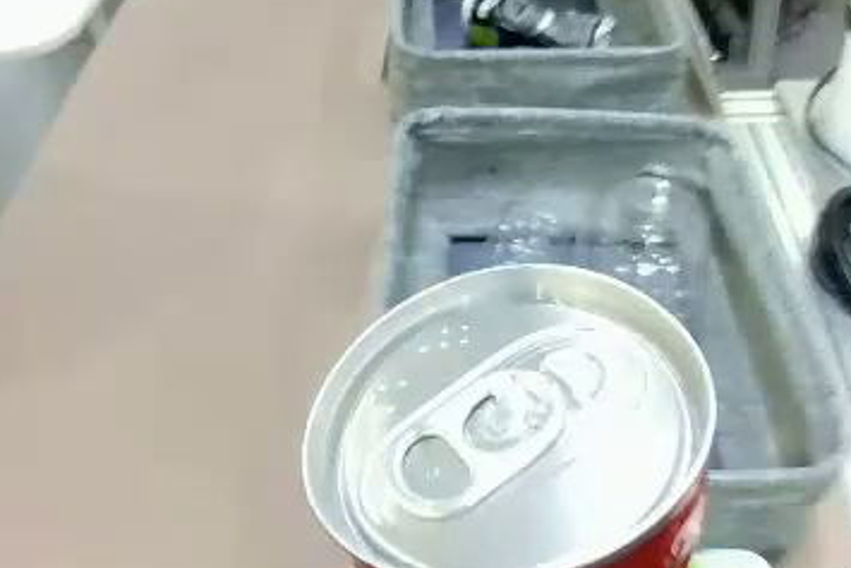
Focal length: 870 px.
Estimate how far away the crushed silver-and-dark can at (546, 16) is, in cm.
74.7
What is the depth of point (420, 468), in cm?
9.9
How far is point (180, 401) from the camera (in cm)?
52.6
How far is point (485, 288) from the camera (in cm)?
11.5
